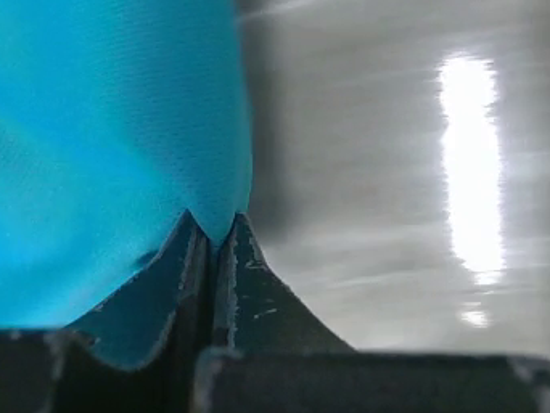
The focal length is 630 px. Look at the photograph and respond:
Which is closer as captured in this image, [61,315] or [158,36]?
[158,36]

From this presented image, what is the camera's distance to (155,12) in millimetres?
170

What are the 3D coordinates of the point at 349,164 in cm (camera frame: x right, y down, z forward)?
(2.1, -1.2, 18.0)

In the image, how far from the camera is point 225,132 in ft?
0.558

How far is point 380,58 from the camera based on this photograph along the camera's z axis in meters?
0.170

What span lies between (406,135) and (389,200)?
19 mm

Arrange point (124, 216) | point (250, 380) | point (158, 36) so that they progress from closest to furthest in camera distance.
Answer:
point (250, 380) → point (158, 36) → point (124, 216)

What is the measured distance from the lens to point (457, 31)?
0.166 m

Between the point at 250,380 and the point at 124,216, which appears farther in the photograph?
the point at 124,216

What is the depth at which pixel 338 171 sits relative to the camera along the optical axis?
18.1 centimetres

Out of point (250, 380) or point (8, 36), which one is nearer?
point (250, 380)

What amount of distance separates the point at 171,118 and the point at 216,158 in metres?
0.019

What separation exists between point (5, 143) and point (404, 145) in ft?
0.399

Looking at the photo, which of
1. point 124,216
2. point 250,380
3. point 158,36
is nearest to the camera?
point 250,380

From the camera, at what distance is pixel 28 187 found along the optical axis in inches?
7.74

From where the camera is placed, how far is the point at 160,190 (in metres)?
0.186

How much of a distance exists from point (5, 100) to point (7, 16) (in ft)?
0.083

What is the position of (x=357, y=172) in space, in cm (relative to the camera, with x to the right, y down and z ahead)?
(2.3, -1.0, 18.0)

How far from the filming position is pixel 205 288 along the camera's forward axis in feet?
0.334

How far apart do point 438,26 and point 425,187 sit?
4.5 cm

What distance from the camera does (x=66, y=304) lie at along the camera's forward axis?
0.672 feet

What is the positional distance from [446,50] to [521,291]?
74 millimetres

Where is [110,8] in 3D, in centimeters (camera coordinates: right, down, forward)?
(-4.6, -5.6, 17.1)
